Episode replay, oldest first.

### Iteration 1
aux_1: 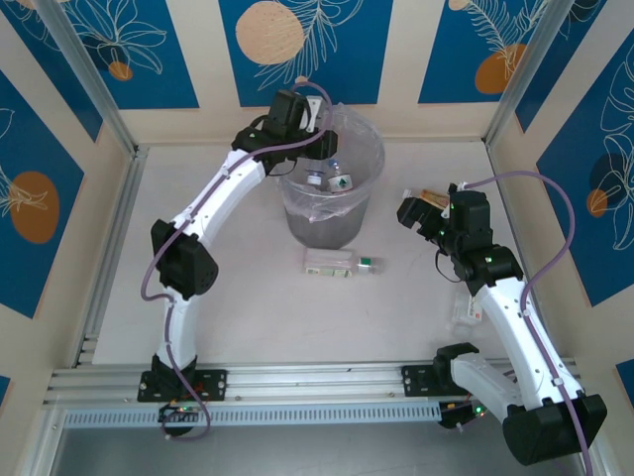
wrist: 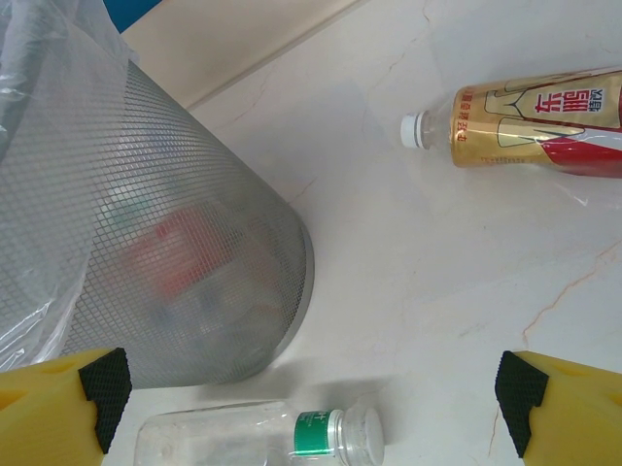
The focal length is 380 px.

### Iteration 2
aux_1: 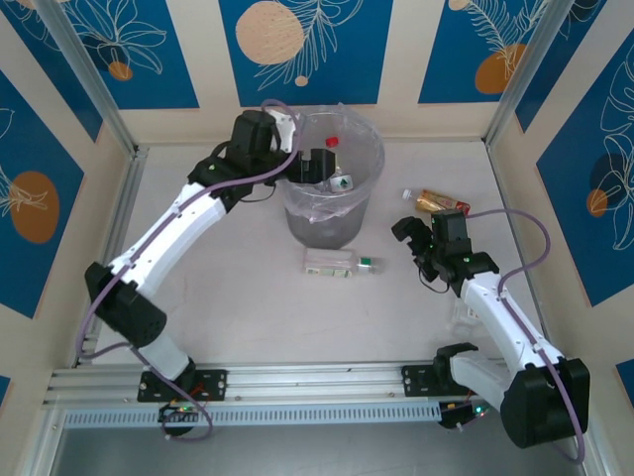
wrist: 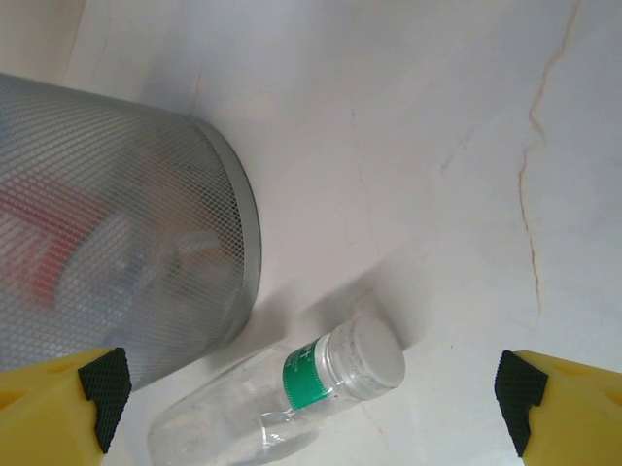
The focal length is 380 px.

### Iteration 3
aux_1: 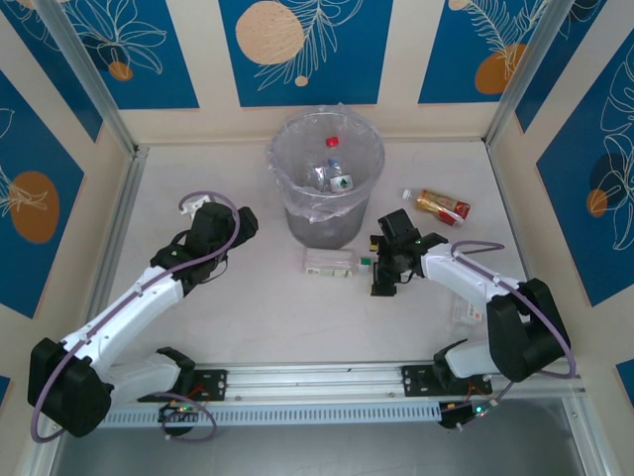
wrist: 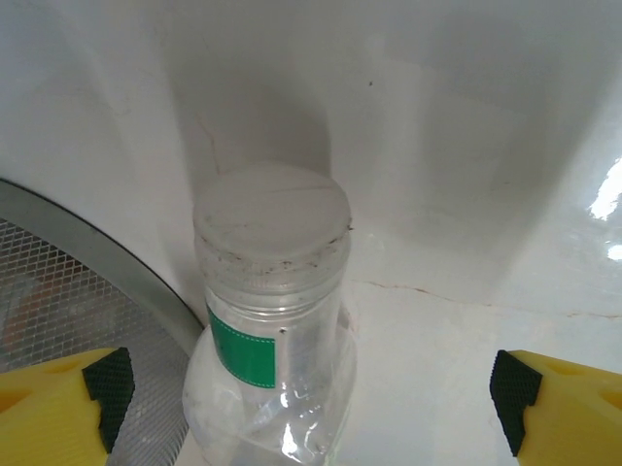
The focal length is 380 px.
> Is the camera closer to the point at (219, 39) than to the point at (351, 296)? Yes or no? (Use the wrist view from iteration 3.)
Yes
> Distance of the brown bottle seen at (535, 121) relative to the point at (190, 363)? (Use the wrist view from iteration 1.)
I'd say 29.8 cm.
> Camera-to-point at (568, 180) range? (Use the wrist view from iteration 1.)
It's 29.1 cm away.
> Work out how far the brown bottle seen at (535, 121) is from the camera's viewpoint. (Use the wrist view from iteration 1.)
About 25.6 cm from the camera.
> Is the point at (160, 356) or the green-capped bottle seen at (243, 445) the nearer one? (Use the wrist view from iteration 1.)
The nearer one is the point at (160, 356).
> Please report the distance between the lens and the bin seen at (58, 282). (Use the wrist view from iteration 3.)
The camera is 16.6 cm from the bin seen at (58, 282).
